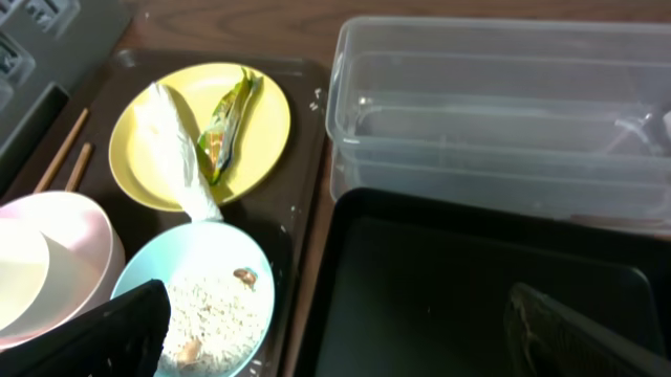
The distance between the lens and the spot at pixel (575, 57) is 291 mm.
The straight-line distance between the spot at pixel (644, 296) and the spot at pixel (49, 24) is 619 mm.
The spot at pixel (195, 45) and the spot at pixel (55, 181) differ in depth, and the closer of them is the spot at pixel (55, 181).
